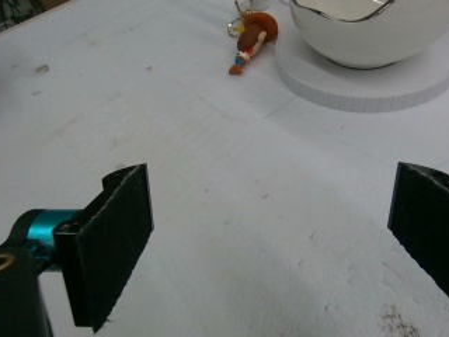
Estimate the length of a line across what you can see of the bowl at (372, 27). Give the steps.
Real span ≈ 10.2 cm
Edges: (302, 34), (442, 34)
Span in the image = 442 - 302 = 140 px
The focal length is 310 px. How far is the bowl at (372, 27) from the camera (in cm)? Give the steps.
Distance = focal length × real span / span in the image = 310 × 10.2 / 140 = 22.6 cm
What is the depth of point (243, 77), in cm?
30.6
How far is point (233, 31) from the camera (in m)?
0.36
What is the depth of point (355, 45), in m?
0.23
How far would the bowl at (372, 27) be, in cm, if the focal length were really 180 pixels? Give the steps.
Distance = focal length × real span / span in the image = 180 × 10.2 / 140 = 13.1 cm
